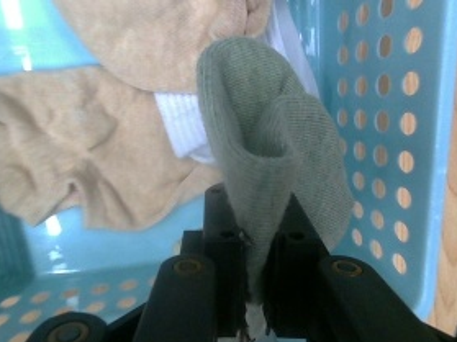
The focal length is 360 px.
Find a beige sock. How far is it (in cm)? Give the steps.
Pixel: (59, 133)
Opposite edges: (85, 67), (85, 225)
Apparent span = 225 − 67 = 158 px
True span ≈ 8.0 cm
Depth = focal length × true span ÷ apparent span = 360 × 8.0 ÷ 158 = 18.2 cm
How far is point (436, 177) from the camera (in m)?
0.130
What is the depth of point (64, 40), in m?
0.169
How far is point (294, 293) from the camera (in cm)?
8.1
